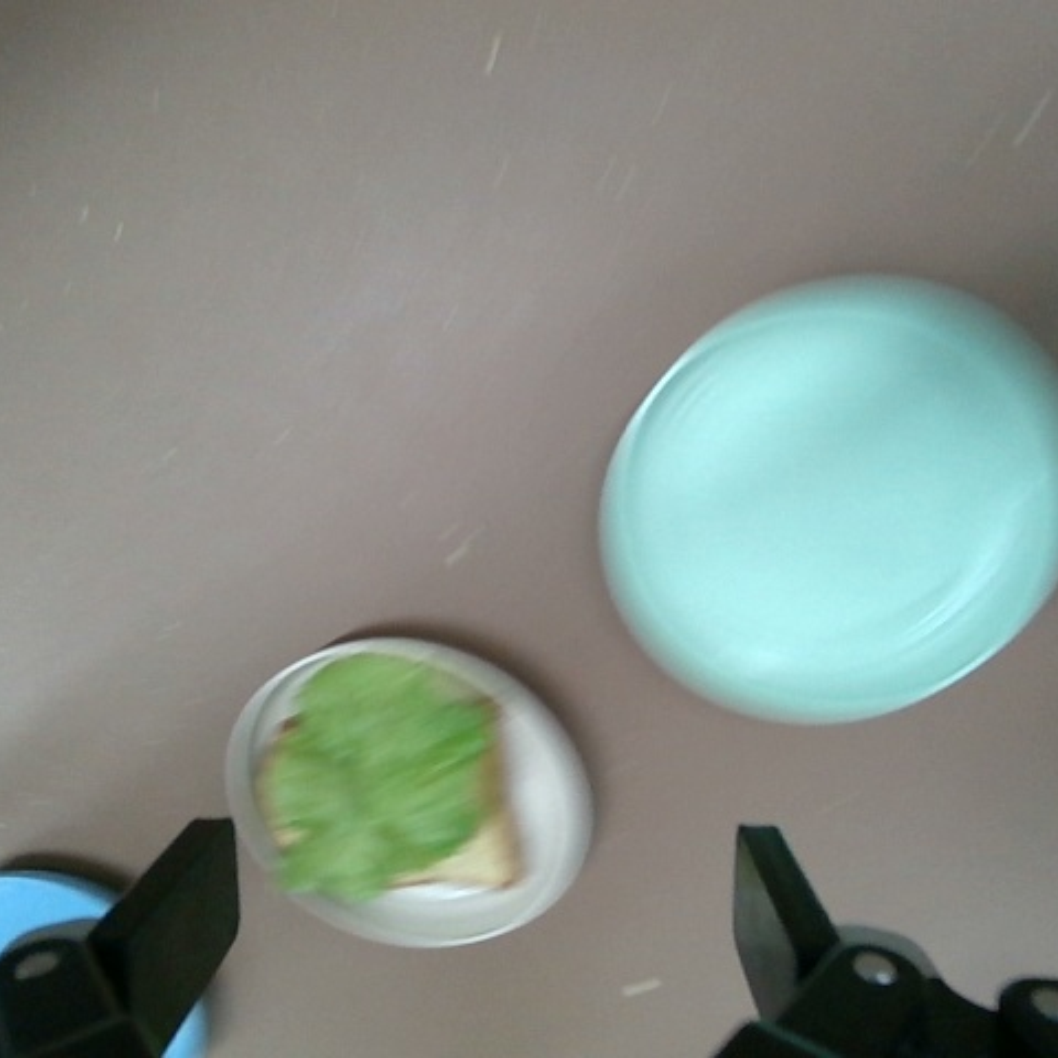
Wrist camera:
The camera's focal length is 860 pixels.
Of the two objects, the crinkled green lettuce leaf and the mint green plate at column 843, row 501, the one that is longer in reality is the mint green plate.
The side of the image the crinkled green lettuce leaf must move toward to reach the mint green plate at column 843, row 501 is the right.
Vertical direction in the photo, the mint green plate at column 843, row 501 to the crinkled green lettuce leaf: down.
